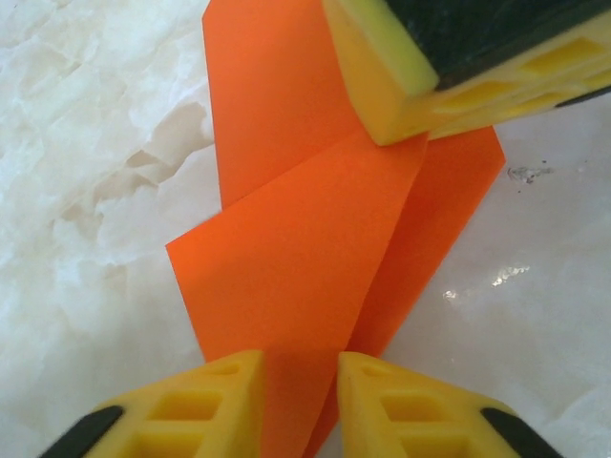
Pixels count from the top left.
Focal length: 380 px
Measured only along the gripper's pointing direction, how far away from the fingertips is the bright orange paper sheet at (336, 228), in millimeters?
approx. 37 millimeters
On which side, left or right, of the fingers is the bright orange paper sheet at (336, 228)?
right
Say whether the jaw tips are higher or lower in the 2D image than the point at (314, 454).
higher
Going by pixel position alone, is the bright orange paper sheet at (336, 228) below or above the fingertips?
above
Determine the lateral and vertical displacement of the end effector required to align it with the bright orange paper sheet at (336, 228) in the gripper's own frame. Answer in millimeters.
11 millimeters to the right and 21 millimeters up
